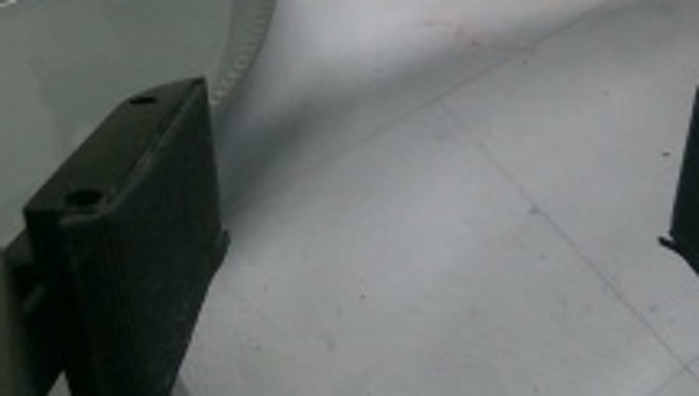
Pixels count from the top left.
What's the distance from my viewpoint to the point at 609,202? Use m.
0.174
Depth estimate for the point at 352,180, please. Use m.
0.184
Estimate the true distance between the point at 603,176 and the point at 193,66. Use m.
0.119
what is distance of the point at 603,176 to the camera
Use m.
0.178
Need depth of the point at 661,99 from the camera. Use m.
0.189
How much farther from the viewer is the point at 193,66 than the point at 599,176? Use m.
0.031
